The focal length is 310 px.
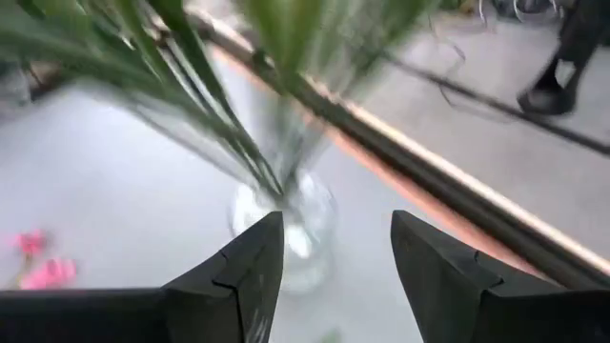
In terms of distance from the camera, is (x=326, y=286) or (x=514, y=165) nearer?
(x=326, y=286)

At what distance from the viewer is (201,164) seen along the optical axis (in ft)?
1.126

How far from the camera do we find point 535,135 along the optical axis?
1.509 metres

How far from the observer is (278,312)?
0.759ft

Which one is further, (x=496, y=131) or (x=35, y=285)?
(x=496, y=131)

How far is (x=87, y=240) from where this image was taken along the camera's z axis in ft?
0.959

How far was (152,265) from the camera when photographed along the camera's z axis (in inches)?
10.56

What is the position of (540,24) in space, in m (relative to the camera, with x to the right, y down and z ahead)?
(1.687, -1.080, 2.222)

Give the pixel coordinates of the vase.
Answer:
(286,229)

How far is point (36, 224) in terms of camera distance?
31.1 cm

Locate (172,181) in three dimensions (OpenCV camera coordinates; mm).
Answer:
(-147, 10, 331)

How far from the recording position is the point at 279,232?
0.293 ft

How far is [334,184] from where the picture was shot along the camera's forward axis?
30.6 centimetres

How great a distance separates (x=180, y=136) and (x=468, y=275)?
1.211ft

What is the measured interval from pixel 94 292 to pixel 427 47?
2.465 metres

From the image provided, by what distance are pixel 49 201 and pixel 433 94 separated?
73.29 inches

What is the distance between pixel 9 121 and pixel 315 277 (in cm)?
49.7
